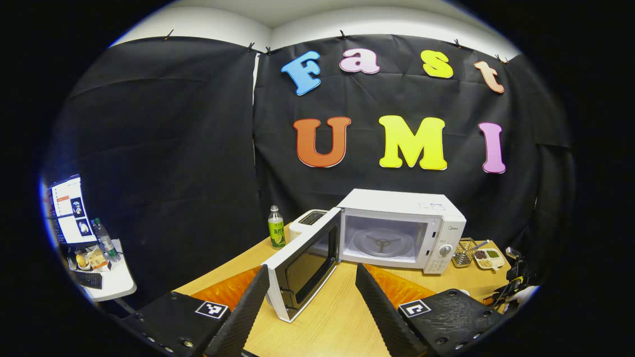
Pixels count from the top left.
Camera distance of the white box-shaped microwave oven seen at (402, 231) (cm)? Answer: 61.1 cm
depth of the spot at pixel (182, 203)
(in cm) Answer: 65.8 cm
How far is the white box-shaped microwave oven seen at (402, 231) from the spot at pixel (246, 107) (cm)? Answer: 103.2 cm
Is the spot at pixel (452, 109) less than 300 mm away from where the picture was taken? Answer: no
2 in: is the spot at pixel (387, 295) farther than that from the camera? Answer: yes
